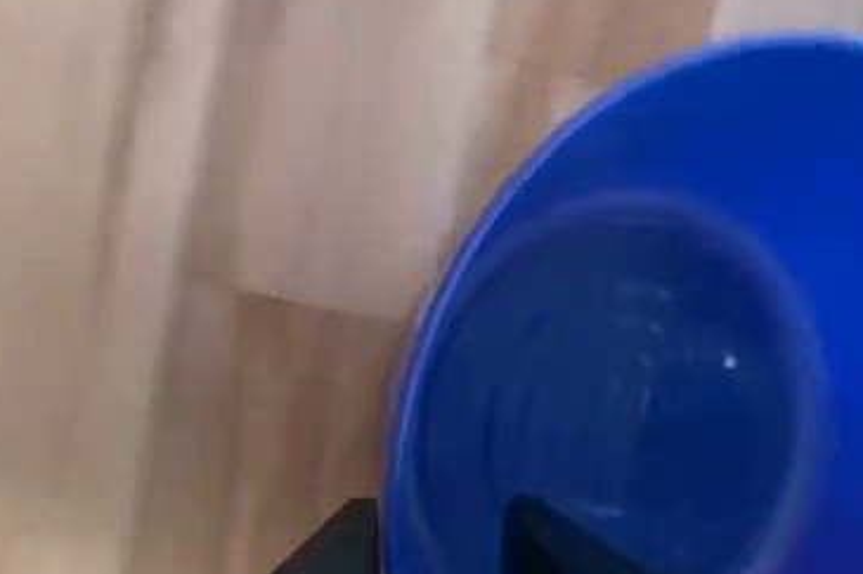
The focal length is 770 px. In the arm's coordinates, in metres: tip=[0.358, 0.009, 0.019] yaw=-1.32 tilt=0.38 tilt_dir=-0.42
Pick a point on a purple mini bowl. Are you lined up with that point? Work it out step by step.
Purple mini bowl: at (741, 374)
Where the gripper would land: (415, 502)
Offset right in the image ≈ 0.063 m
Offset up in the image ≈ 0.021 m
Image right, in the arm's axes = (cos(yaw), sin(yaw)) = (cos(-1.32), sin(-1.32)) = (0.248, -0.969)
Image up, in the arm's axes = (-sin(yaw), cos(yaw)) = (0.969, 0.248)
Move = offset right × image right + offset up × image up = 0.063 × (0.248, -0.969) + 0.021 × (0.969, 0.248) = (0.036, -0.056) m
New position = tip + move = (0.358, 0.009) + (0.036, -0.056) = (0.394, -0.047) m
Distance to move = √(0.036² + (-0.056)²) = 0.067 m
Lined up (within 0.02 m)? 0.067 ≥ 0.02, so no
